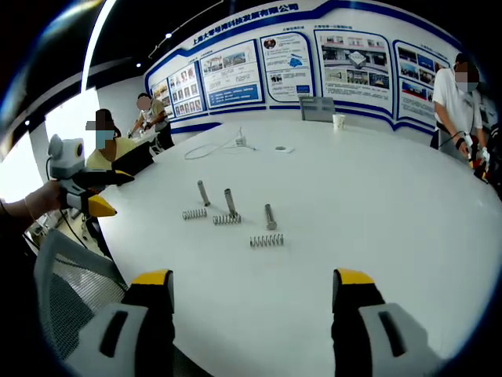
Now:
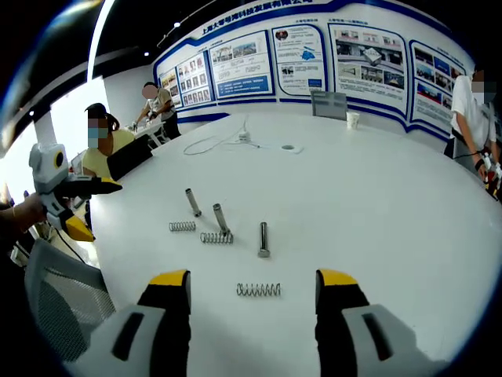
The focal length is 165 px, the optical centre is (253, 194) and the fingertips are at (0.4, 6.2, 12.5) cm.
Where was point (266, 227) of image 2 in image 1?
[270, 207]
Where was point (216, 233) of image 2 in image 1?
[226, 216]
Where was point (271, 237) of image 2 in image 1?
[276, 215]
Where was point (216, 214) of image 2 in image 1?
[227, 198]
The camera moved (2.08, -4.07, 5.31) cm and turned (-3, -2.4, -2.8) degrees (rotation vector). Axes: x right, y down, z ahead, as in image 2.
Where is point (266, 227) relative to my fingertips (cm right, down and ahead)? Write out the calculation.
Same point in image 1: (270, 207)
Lens distortion: small
Corrected for the turn = (270, 207) rotated by (3, 2.4, 2.8) degrees = (277, 199)
Parallax in y = 199 - 227 = -28 px
Pixels from centre = 199 - 194 = 5 px
Depth = (focal length · move down - pixels from centre · move ahead) / parallax = (165 · (-4.07) - 5 · 5.31) / (-28) = (-671.55 - 26.55) / (-28) = -698.1 / (-28) = 24.9 cm
Right of the camera = (x - centre x) · depth / focal length = (266 - 253) · 24.9 / 165 = 2.0 cm
Down from the camera = (y - centre y) · depth / focal length = (227 - 194) · 24.9 / 165 = 5.0 cm
Offset = (right, down, depth) - fingertips = (2.0, 5.0, 24.9) - (0.4, 6.2, 12.5) = (1.6, -1.2, 12.4) cm
Would the fingertips close on that exact spot? no
